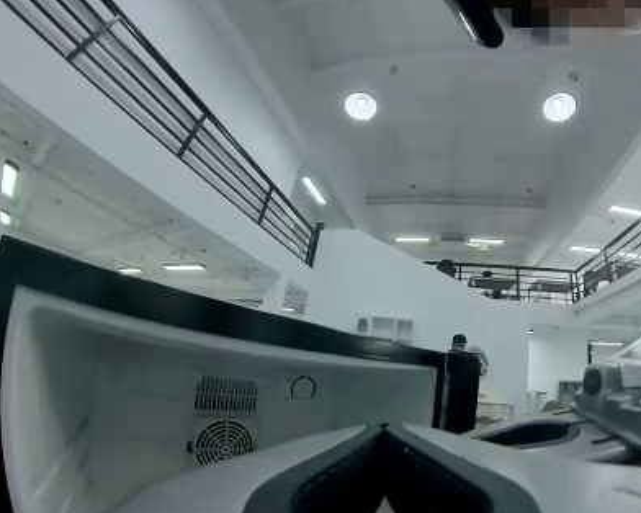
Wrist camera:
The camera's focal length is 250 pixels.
which of the spot at pixel (493, 311) and the spot at pixel (507, 288) does the camera see from farther away
Reply in plain English.
Answer: Checking the spot at pixel (493, 311) against the spot at pixel (507, 288), the farther from the camera turns out to be the spot at pixel (507, 288).
Give me the direct distance from the spot at pixel (519, 134) to the spot at pixel (273, 218). (in feet) Reply in plain English.
Answer: Measured point to point, the spot at pixel (519, 134) and the spot at pixel (273, 218) are 16.7 feet apart.
i need the depth for the spot at pixel (582, 124)
(in feet) Reply in plain English.
Answer: The spot at pixel (582, 124) sits 9.5 feet from the camera.
